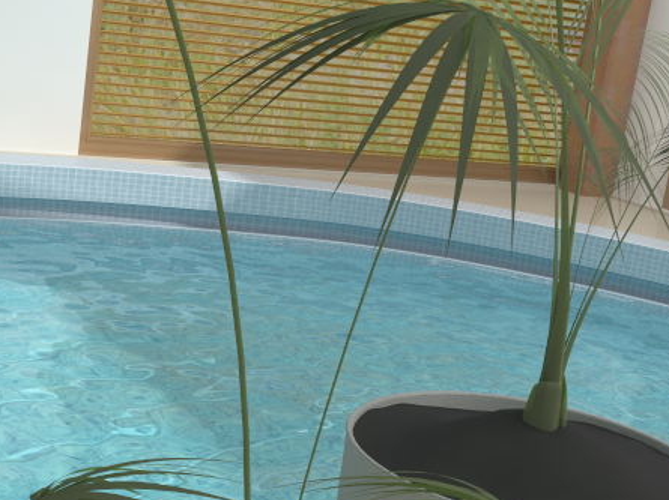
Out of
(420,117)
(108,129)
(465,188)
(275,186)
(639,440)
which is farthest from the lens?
(108,129)

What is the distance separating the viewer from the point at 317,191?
28.0 feet

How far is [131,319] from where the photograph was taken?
6161 mm

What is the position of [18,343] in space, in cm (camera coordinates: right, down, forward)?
(-133, 39, 554)

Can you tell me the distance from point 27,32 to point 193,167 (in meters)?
1.46

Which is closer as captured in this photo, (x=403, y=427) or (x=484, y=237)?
(x=403, y=427)

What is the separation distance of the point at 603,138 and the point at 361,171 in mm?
1933

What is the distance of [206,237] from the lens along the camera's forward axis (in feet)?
26.9

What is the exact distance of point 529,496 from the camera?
2.16 m

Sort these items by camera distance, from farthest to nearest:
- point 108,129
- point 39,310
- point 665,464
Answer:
point 108,129 → point 39,310 → point 665,464

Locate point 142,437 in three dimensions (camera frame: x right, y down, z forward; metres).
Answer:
(-0.68, 0.67, 4.67)

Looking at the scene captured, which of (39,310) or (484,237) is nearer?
(39,310)

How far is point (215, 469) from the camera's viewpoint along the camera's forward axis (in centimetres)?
448

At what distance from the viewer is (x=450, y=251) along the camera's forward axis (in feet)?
28.6

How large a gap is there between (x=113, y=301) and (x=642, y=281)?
11.5 ft

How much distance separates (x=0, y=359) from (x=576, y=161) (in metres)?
6.33

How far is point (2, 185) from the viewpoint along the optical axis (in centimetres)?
786

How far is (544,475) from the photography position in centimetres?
219

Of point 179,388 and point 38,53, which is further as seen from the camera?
point 38,53

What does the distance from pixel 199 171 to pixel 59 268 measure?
5.95 feet

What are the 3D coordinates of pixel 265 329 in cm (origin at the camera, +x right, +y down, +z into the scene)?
(-33, 38, 633)

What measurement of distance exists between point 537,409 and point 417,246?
6.44 m

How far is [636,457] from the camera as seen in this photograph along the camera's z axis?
2.36m
